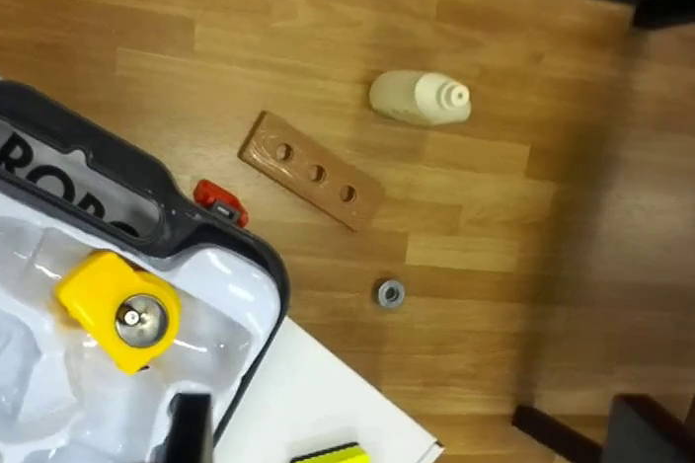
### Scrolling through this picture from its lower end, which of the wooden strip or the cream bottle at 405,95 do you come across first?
the wooden strip

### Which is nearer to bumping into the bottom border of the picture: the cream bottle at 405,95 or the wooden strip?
the wooden strip

